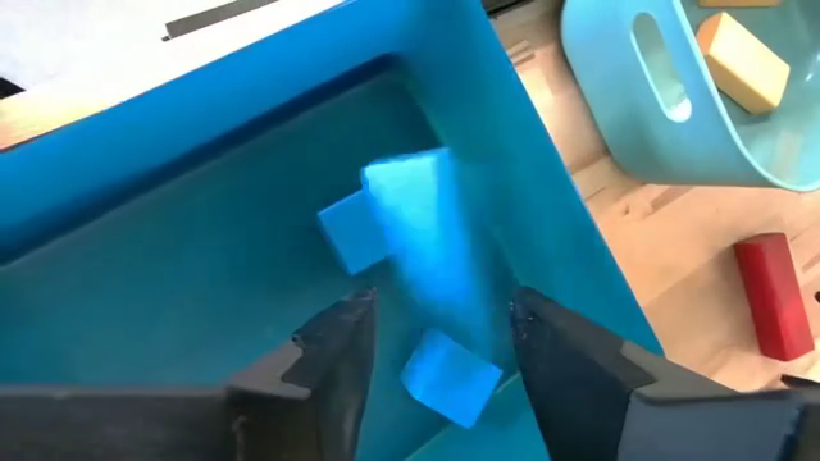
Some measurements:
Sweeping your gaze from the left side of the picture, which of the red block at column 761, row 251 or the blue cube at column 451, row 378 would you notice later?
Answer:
the red block
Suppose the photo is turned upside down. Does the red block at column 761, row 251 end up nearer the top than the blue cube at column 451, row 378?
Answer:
no
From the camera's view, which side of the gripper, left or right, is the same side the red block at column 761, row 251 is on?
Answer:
right
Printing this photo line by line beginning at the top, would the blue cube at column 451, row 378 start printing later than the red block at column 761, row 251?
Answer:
yes
